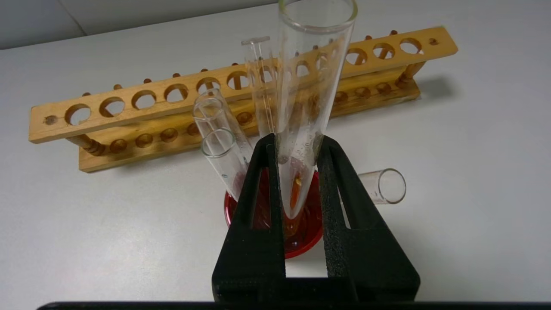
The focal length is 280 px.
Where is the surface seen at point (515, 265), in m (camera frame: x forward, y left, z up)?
(0.278, -0.245, -0.114)

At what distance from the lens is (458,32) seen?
409 mm

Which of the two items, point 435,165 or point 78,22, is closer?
point 435,165

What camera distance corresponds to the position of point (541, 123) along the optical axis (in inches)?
13.56

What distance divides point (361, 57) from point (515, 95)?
0.784 ft

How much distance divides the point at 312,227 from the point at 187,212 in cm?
15.3

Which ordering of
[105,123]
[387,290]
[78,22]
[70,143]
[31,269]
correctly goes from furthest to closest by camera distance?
1. [78,22]
2. [70,143]
3. [31,269]
4. [105,123]
5. [387,290]

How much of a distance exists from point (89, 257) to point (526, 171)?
49.0cm

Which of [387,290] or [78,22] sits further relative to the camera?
[78,22]

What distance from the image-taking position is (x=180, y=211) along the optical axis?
0.987 ft

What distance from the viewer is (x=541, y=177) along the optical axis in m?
0.316

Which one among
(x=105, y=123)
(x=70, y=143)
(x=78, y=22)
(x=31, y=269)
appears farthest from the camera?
(x=78, y=22)

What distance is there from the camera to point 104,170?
1.049 feet

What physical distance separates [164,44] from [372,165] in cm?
32.9

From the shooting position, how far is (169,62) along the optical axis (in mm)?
384

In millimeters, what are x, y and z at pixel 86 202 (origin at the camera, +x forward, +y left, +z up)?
(305, 206, -55)

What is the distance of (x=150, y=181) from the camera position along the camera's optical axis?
1.032 feet

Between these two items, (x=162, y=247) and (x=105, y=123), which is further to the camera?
(x=162, y=247)

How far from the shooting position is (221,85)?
0.261m

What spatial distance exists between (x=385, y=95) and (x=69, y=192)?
0.390m

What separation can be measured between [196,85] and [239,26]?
0.199 m

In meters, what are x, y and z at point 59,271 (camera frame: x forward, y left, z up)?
(0.276, 0.215, -0.120)

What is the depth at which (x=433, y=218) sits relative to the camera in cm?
29.7
